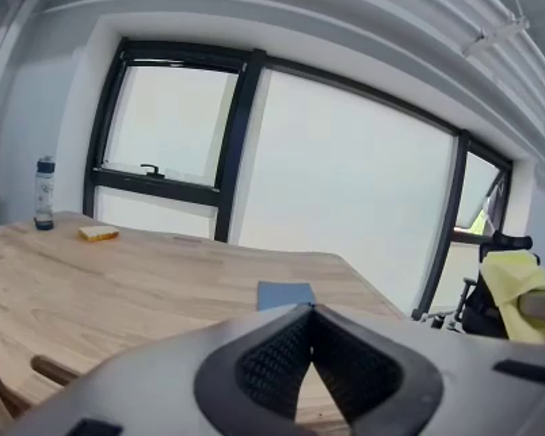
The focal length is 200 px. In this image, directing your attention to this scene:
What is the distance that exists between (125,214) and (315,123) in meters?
1.333

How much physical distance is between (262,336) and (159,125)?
1425mm

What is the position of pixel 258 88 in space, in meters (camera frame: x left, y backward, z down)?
(0.110, -1.138, -0.795)

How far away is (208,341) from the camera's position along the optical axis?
0.071m

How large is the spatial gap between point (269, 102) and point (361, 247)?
1.161 metres

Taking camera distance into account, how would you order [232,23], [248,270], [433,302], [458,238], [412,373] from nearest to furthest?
[412,373] < [248,270] < [232,23] < [458,238] < [433,302]

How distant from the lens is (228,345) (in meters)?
0.068

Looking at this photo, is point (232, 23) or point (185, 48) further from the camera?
point (185, 48)

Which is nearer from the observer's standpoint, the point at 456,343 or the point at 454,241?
the point at 456,343

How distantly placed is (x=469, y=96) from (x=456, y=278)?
1595 millimetres

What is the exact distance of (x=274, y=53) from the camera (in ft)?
3.345

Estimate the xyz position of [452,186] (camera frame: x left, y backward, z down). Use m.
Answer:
(-1.447, -1.265, -0.247)

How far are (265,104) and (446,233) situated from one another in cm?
168.0

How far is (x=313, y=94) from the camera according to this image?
45.68 inches

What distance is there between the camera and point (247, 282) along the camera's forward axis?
58.6 cm

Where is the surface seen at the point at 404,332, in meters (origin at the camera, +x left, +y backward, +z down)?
(-0.049, -0.064, 0.046)

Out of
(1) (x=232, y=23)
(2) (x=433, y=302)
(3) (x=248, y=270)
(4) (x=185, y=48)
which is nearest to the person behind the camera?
(3) (x=248, y=270)

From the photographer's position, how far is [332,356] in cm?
8.3

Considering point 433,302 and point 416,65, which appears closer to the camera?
point 416,65

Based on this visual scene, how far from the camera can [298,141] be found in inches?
47.84

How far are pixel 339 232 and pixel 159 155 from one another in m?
1.260

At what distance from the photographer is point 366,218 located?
4.343ft

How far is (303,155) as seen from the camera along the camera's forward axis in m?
1.231
